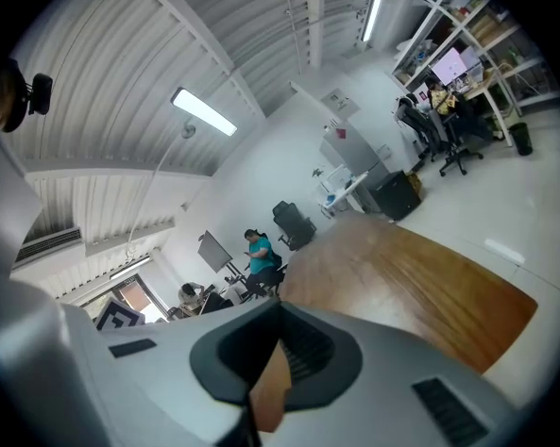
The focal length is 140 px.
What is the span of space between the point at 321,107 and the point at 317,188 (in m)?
1.60

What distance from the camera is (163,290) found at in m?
3.10

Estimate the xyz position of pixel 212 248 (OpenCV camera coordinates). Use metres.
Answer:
(-1.243, 0.454, 2.418)

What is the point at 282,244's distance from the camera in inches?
105.67

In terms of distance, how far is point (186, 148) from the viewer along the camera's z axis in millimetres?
1815

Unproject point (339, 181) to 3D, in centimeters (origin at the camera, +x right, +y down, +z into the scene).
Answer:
(67.9, -48.2, 152.4)

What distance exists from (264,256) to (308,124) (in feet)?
7.82

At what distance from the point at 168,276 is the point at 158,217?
193.3 cm

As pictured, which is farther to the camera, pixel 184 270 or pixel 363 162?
pixel 184 270

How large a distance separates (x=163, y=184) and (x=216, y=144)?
1.17m

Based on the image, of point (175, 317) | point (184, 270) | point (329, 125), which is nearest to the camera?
point (329, 125)

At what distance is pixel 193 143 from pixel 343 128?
223.3 centimetres

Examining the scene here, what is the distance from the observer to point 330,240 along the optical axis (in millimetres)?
755

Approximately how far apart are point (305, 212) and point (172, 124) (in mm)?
2379

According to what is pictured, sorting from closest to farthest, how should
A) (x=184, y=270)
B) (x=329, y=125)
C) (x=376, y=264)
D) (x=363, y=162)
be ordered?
1. (x=376, y=264)
2. (x=363, y=162)
3. (x=329, y=125)
4. (x=184, y=270)

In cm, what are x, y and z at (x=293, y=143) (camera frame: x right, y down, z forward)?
(23.3, -139.8, 230.0)

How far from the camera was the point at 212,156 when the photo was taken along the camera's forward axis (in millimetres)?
2428

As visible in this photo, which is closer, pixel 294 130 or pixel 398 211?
pixel 398 211

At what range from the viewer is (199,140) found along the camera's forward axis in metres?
1.89

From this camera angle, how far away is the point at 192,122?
4.894 feet

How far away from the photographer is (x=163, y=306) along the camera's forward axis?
296.5cm

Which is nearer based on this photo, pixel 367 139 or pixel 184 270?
pixel 367 139

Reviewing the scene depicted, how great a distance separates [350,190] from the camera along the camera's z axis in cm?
141.9
